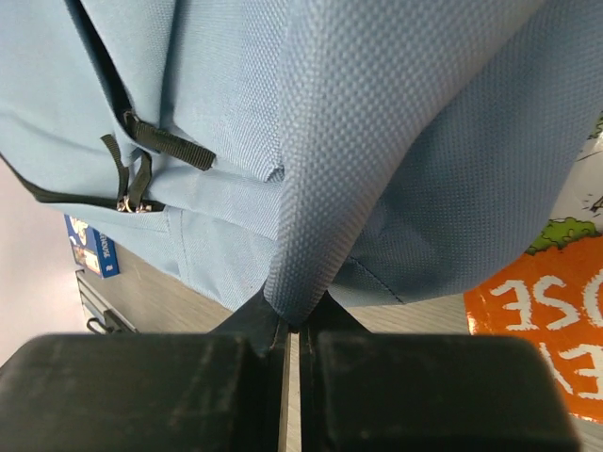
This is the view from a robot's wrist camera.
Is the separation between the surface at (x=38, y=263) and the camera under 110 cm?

yes

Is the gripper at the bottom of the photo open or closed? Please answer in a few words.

Closed, pinching the fabric

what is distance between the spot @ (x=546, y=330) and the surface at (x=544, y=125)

5.8 cm

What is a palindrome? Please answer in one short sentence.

A palindrome is a word or phrase that reads the same forwards and backwards.

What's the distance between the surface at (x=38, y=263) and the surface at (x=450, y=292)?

82.4 cm

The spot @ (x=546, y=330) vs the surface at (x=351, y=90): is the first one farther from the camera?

yes

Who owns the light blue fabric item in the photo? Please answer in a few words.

The photo cannot show that

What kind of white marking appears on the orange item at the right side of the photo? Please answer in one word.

Lettering

